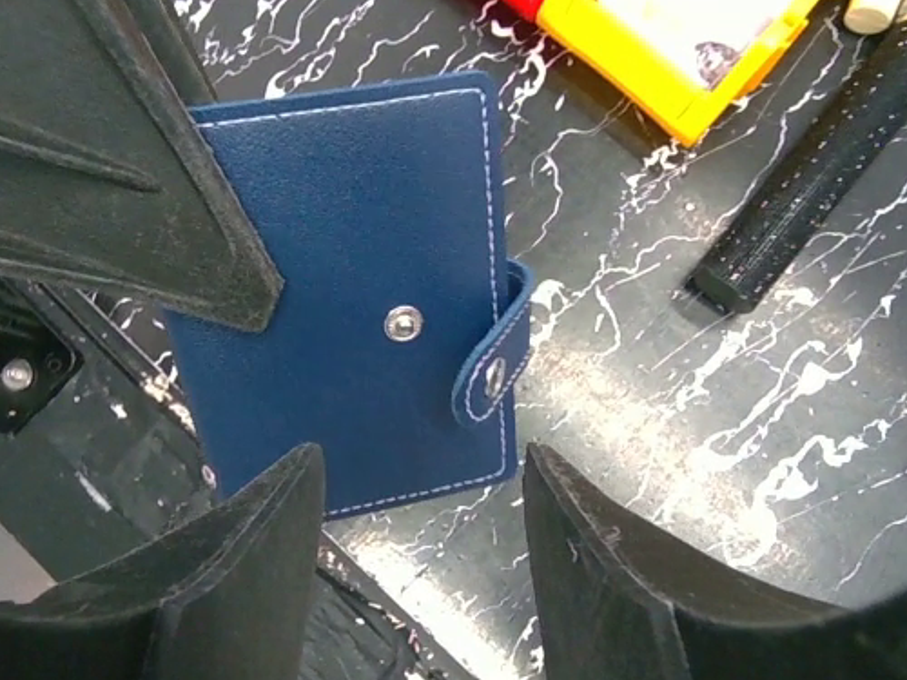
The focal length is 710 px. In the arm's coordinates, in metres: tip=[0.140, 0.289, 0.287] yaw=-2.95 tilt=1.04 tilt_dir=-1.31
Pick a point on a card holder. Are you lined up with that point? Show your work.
Card holder: pixel (389, 356)
Spot straight below the gripper: (437, 467)
Error right in the picture ≈ -0.009 m
Error up in the picture ≈ 0.024 m
Picture right, in the arm's axes = (cos(yaw), sin(yaw)) = (cos(-2.95), sin(-2.95)) = (-0.982, -0.190)
Picture up, in the arm's axes = (-sin(yaw), cos(yaw)) = (0.190, -0.982)
Move = error right * picture right + error up * picture up = -0.009 * (-0.982, -0.190) + 0.024 * (0.190, -0.982) = (0.013, -0.022) m
Target = tip + move = (0.140, 0.289) + (0.013, -0.022) = (0.153, 0.267) m
Distance to move = sqrt(0.013^2 + (-0.022)^2) = 0.026 m
Lined up (within 0.02 m)? 0.026 >= 0.02, so no
